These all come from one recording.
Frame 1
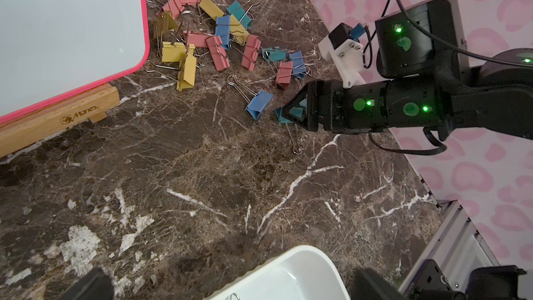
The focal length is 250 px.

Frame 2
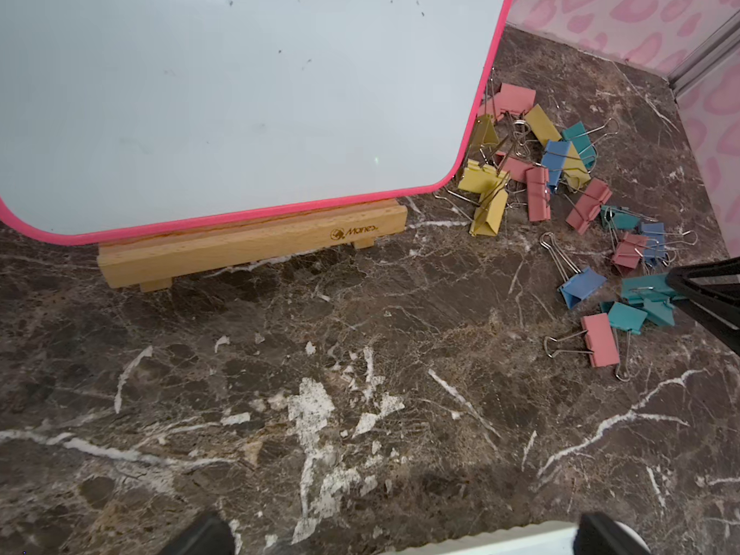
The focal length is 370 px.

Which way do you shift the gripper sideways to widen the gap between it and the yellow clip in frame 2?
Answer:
left
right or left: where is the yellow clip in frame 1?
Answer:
left
